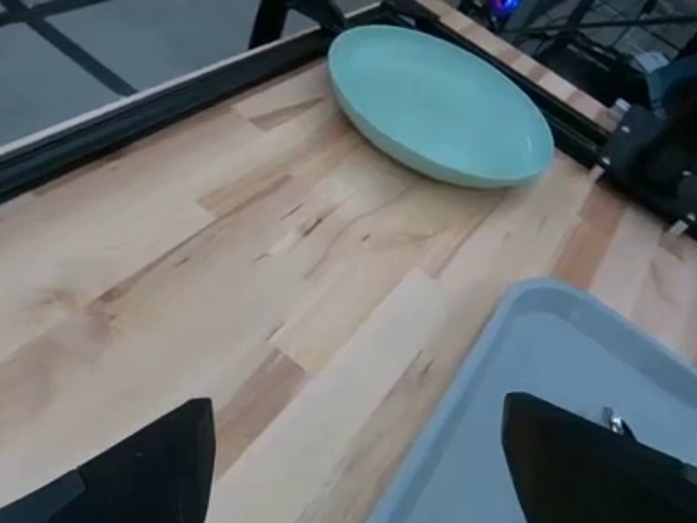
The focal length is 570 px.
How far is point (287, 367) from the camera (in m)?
0.37
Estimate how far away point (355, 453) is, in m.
0.34
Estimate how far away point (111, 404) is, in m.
0.32
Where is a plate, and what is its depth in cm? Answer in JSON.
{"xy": [441, 102], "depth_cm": 63.5}
